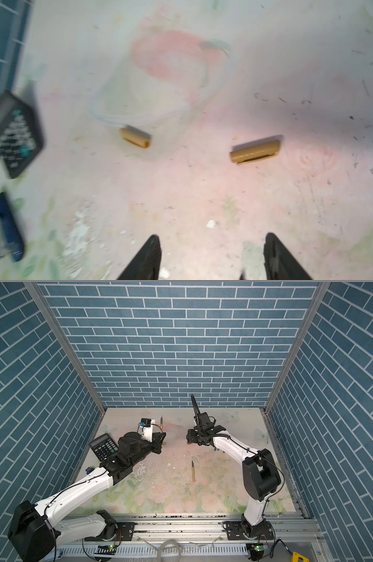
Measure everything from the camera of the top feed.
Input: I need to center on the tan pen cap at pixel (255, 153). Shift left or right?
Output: right
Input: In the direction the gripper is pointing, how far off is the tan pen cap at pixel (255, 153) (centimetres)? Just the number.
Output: 11.7
